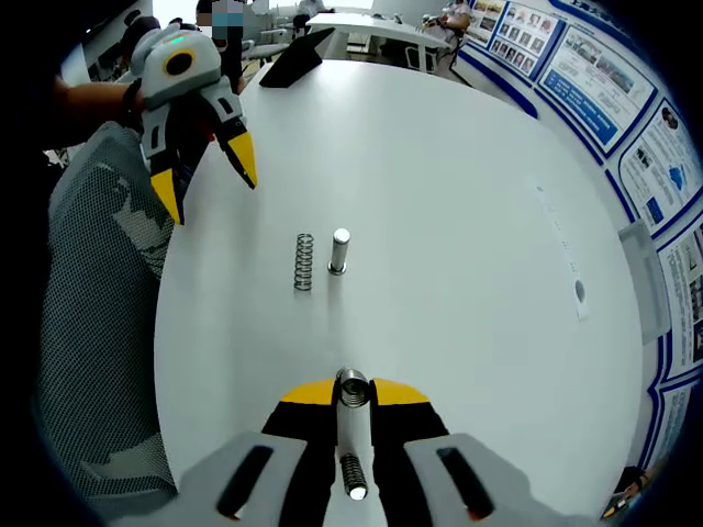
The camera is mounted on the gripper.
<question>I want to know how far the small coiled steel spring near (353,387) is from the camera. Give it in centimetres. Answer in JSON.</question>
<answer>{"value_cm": 11.2}</answer>
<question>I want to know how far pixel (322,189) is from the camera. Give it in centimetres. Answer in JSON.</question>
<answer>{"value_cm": 24.6}</answer>
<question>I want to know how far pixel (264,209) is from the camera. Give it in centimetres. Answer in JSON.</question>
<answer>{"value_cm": 22.8}</answer>
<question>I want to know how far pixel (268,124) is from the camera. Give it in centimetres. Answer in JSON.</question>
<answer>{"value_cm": 28.8}</answer>
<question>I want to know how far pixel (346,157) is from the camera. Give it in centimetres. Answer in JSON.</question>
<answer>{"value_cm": 27.2}</answer>
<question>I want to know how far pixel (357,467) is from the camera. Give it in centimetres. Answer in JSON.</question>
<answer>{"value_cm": 13.6}</answer>
